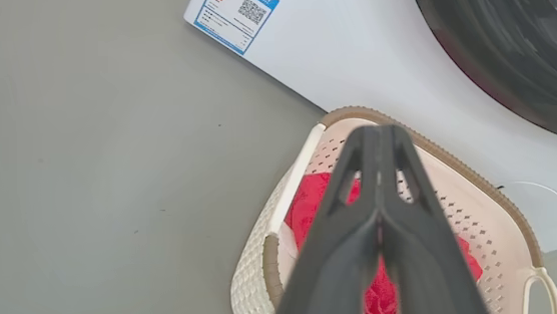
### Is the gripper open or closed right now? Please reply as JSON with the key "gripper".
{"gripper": "closed"}

### From this vantage point, how far off is pixel (545,238)? Tell me briefly.
It's roughly 26.7in from the lens.

### Does pixel (1,268) appear deeper in the image than the blue-edged label seen at (236,8)?
no

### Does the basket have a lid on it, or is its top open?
The basket's top is open, with no lid on it.

### i need the depth for the basket seen at (492,232)
Tell me briefly.
Its depth is about 21.7in.

### What is the distance between the basket seen at (492,232) and pixel (490,105), measured point to point? Tell me briefly.
My estimate is 5.8in.

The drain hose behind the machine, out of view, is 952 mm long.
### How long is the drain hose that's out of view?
952 mm

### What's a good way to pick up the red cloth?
Pinch a loose fold and lift gently.

